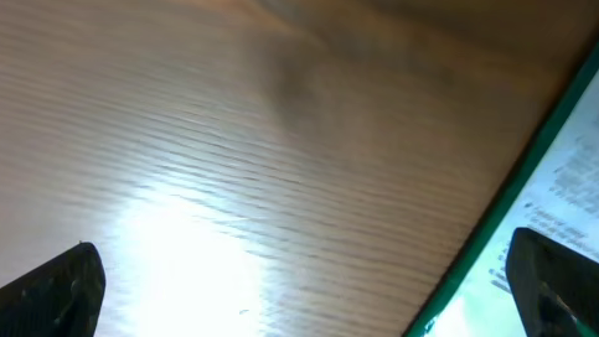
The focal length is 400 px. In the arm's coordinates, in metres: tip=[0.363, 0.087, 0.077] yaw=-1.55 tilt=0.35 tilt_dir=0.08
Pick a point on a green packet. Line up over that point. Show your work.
Green packet: pixel (598, 190)
Spot straight below the gripper: (300, 186)
Gap right in the image ≈ 0.124 m
Gap up in the image ≈ 0.003 m
Image right, in the arm's axes = (cos(yaw), sin(yaw)) = (cos(-1.55), sin(-1.55)) = (0.021, -1.000)
Image up, in the arm's axes = (-sin(yaw), cos(yaw)) = (1.000, 0.021)
Move = gap right × image right + gap up × image up = 0.124 × (0.021, -1.000) + 0.003 × (1.000, 0.021) = (0.006, -0.124) m
Goal = tip + move = (0.363, 0.087) + (0.006, -0.124) = (0.369, -0.037) m
Length of the move = √(0.006² + (-0.124)²) = 0.124 m
Lined up before moving (within 0.02 m)? 0.124 ≥ 0.02, so no
